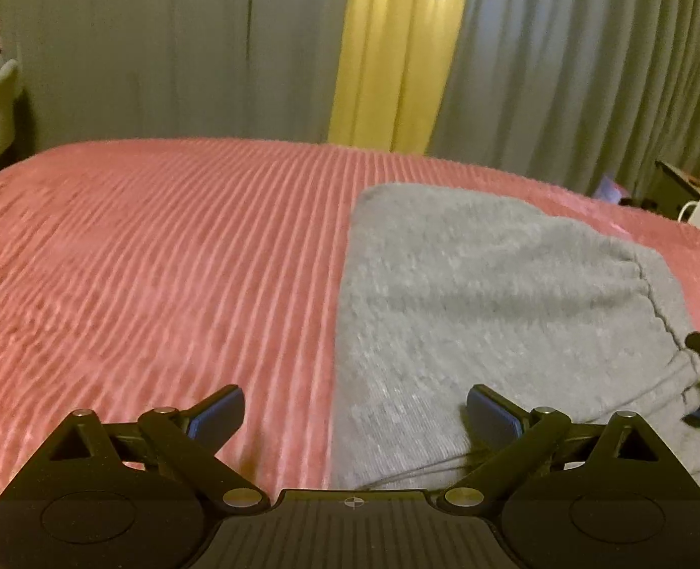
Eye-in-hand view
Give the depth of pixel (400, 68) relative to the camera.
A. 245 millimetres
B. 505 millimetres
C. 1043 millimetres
C. 1043 millimetres
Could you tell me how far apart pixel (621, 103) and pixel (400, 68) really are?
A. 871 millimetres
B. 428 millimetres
A. 871 millimetres
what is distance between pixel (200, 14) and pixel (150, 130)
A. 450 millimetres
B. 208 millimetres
A. 450 millimetres
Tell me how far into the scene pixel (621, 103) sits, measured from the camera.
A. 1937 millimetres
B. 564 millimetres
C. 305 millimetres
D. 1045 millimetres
D. 1045 millimetres
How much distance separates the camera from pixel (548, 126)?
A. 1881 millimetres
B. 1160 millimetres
B. 1160 millimetres
